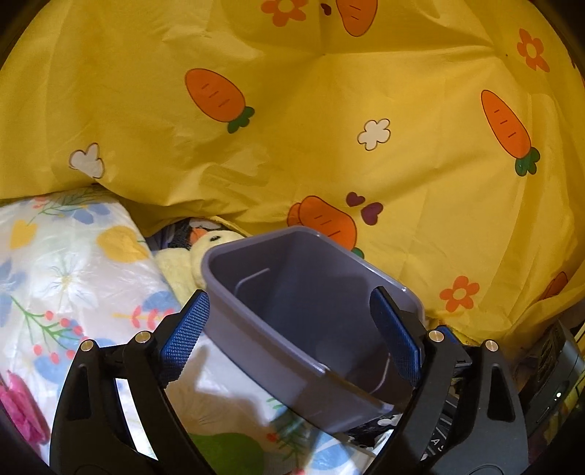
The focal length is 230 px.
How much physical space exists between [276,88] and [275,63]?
0.188 feet

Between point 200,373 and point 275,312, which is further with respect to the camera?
point 275,312

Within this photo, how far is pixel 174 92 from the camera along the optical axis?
11.26 inches

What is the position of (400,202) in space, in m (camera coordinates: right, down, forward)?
(0.208, -0.057, 0.379)

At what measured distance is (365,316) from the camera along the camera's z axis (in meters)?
0.33

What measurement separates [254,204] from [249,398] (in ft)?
1.42

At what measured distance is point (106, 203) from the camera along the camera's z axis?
0.26 meters

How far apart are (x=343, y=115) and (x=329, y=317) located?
382 mm

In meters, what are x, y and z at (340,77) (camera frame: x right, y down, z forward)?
(0.105, -0.319, 0.367)

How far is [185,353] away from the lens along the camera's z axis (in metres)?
0.08

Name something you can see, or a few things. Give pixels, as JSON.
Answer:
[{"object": "pale yellow plush toy", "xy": [201, 250]}]

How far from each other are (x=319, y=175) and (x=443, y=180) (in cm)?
24.2

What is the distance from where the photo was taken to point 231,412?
143 millimetres

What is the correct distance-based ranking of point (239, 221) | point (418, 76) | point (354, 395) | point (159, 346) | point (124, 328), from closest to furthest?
1. point (159, 346)
2. point (354, 395)
3. point (124, 328)
4. point (418, 76)
5. point (239, 221)

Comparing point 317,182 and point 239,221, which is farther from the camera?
point 239,221

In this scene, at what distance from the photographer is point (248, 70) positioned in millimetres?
328

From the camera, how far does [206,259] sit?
186 millimetres

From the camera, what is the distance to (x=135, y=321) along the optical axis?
0.17 meters
